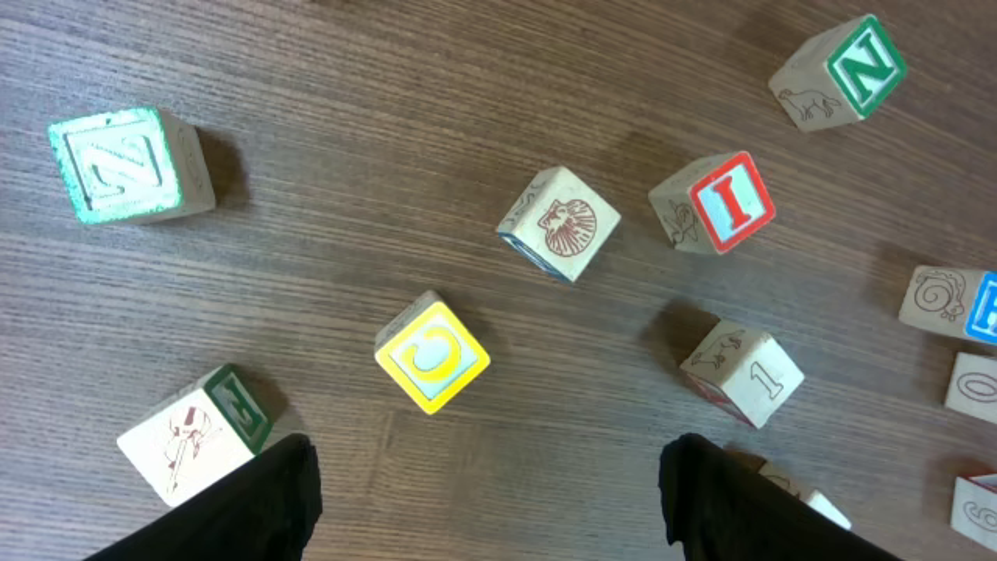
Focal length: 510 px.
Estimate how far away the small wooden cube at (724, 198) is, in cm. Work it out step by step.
Actual size ≈ 4.0 cm
Endpoints: (665, 230), (760, 180)
Apparent size = √((760 - 665)² + (230 - 180)²) = 107 px
Distance = focal length · actual size / apparent size = 510 · 4.0 / 107 = 19.1 cm
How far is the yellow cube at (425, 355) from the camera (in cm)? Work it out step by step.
Actual size ≈ 3.0 cm
Endpoints: (395, 382), (462, 324)
Apparent size = √((462 - 395)² + (382 - 324)²) = 89 px
Distance = focal length · actual size / apparent size = 510 · 3.0 / 89 = 17.2 cm
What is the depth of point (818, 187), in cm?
23.4
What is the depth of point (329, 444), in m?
0.20
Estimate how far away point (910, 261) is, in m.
0.25
